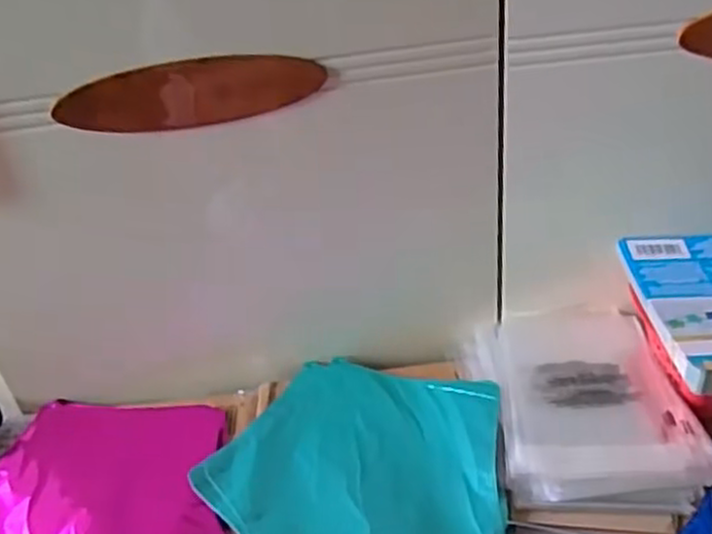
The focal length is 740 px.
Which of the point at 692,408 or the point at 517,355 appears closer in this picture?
the point at 692,408

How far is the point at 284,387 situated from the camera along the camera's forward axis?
69.1cm

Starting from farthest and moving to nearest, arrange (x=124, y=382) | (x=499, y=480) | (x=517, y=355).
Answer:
(x=124, y=382) > (x=517, y=355) > (x=499, y=480)

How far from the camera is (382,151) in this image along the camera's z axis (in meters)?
0.761

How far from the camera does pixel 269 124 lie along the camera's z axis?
76.3 centimetres

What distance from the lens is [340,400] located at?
0.660 m

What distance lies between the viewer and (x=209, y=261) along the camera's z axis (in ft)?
2.508

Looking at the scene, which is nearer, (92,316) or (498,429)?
(498,429)

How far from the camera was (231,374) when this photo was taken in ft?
2.476

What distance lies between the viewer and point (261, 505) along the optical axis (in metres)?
0.572

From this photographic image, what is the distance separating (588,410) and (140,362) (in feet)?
1.420

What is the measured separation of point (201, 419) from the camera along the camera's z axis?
2.180 ft

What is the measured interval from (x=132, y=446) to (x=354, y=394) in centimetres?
19.6

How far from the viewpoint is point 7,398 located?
70.0cm

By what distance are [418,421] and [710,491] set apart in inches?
9.06

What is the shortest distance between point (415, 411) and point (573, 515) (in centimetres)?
15.9

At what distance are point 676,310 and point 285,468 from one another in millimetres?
335

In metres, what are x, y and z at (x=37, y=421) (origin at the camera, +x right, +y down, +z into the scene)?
(-0.295, 0.145, 0.696)

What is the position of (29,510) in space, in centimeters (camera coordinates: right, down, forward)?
(-25.9, 19.4, 59.4)

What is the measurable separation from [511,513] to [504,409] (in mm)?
88

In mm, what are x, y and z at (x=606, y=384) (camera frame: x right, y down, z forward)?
(212, 100, 614)

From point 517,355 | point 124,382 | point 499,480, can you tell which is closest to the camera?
point 499,480
